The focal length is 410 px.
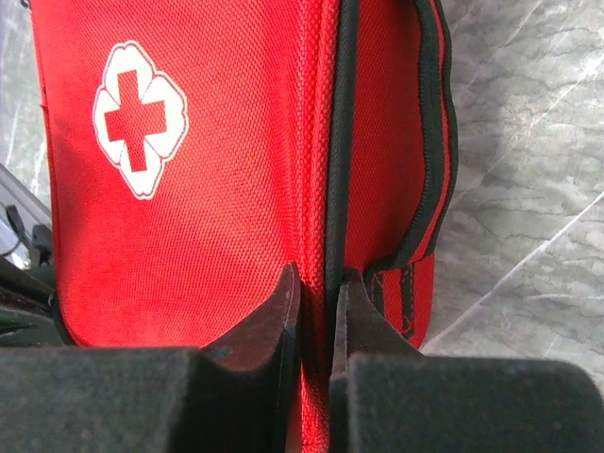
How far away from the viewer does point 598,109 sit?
14.9 centimetres

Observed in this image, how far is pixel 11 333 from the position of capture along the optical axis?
265 mm

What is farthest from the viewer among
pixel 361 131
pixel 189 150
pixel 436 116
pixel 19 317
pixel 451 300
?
pixel 19 317

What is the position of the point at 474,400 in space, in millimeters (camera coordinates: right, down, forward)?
(13, 13, 30)

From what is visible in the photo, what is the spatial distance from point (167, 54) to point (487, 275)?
168 mm

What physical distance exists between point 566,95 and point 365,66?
3.71 inches

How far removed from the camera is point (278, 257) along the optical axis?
0.482 ft

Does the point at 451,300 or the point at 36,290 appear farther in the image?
the point at 36,290

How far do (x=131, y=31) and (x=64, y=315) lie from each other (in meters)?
0.17

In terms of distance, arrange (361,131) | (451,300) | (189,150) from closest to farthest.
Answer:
(361,131), (189,150), (451,300)

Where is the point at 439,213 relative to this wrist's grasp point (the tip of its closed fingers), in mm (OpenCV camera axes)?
(45, -23, 8)

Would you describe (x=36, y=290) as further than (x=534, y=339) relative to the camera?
Yes

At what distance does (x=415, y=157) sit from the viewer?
147 mm

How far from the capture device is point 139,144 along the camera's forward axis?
0.619 ft

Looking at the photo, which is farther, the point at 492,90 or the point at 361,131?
the point at 492,90

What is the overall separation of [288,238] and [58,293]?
0.635 ft

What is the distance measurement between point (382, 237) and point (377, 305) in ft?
0.08

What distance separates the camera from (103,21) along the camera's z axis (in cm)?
19.2

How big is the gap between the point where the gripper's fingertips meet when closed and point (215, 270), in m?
0.05

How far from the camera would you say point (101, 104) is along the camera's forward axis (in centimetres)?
20.3

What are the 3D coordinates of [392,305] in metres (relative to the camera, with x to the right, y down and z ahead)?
(0.033, 0.029, 0.148)

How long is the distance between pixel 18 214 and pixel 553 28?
59.0cm

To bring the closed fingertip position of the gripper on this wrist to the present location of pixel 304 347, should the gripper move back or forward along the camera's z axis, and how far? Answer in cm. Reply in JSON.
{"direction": "back", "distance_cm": 7.0}

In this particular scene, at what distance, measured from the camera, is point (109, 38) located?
19.1 cm

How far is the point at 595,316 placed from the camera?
0.16 m

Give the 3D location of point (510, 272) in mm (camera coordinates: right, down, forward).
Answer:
(94, 21, 177)

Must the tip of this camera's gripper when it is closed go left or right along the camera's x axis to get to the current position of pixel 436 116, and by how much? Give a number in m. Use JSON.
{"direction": "right", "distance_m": 0.040}
